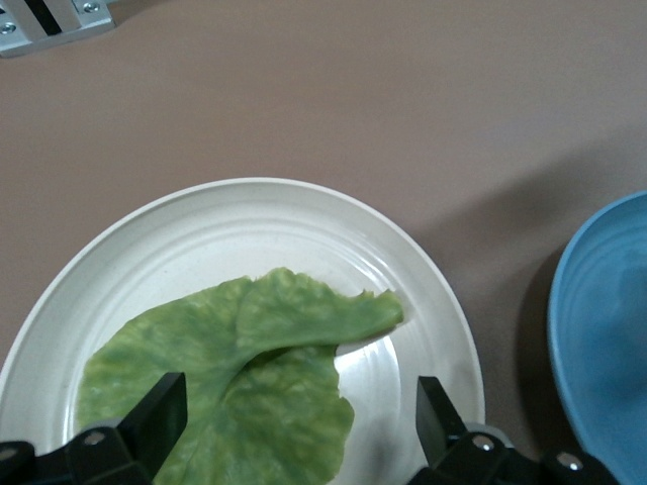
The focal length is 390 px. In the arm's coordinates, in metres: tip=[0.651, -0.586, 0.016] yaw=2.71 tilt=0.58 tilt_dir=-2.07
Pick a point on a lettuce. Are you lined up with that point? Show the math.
Lettuce: pixel (243, 375)
Where the gripper would land: (302, 398)
Offset right in the picture ≈ -0.027 m
Offset up in the picture ≈ 0.010 m
Picture right, in the arm's axes = (cos(yaw), sin(yaw)) = (cos(2.71), sin(2.71)) = (-0.908, 0.418)
Picture up, in the arm's axes = (-sin(yaw), cos(yaw)) = (-0.418, -0.908)
Move = offset right × picture right + offset up × picture up = -0.027 × (-0.908, 0.418) + 0.010 × (-0.418, -0.908) = (0.020, -0.020) m
Target = tip + move = (0.651, -0.586) + (0.020, -0.020) = (0.671, -0.606) m
Length of the move = √(0.020² + (-0.020)²) = 0.028 m
Lined up (within 0.02 m)? 0.028 ≥ 0.02, so no
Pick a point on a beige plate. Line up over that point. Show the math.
Beige plate: pixel (253, 217)
Where the gripper would land: (302, 398)
Offset right in the picture ≈ -0.028 m
Offset up in the picture ≈ 0.092 m
Picture right, in the arm's axes = (cos(yaw), sin(yaw)) = (cos(2.71), sin(2.71)) = (-0.908, 0.418)
Picture up, in the arm's axes = (-sin(yaw), cos(yaw)) = (-0.418, -0.908)
Move = offset right × picture right + offset up × picture up = -0.028 × (-0.908, 0.418) + 0.092 × (-0.418, -0.908) = (-0.013, -0.095) m
Target = tip + move = (0.651, -0.586) + (-0.013, -0.095) = (0.638, -0.681) m
Length of the move = √((-0.013)² + (-0.095)²) = 0.096 m
Lined up to begin with (within 0.02 m)? 0.096 ≥ 0.02, so no
